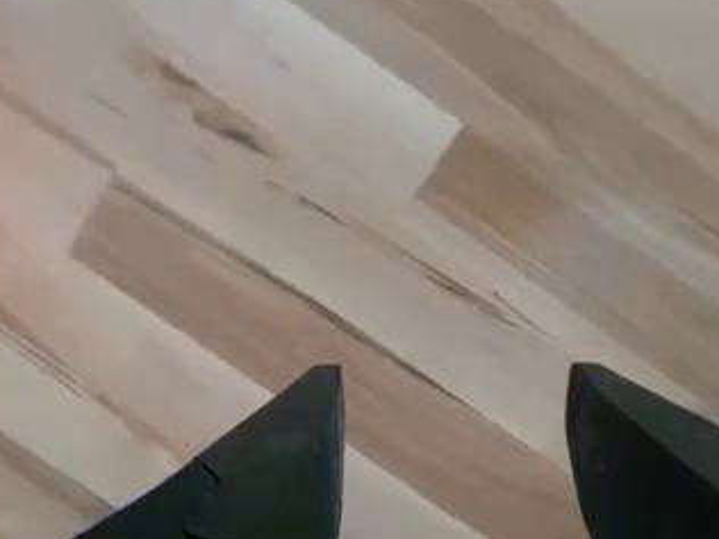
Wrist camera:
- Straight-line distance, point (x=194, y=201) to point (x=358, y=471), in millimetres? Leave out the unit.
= 128
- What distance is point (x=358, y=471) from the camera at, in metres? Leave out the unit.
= 0.306
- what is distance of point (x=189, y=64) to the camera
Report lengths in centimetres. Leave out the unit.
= 27.9
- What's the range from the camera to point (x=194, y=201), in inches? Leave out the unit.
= 11.4
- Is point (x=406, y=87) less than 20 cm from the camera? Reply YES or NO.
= NO
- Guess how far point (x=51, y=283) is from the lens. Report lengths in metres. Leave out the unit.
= 0.308
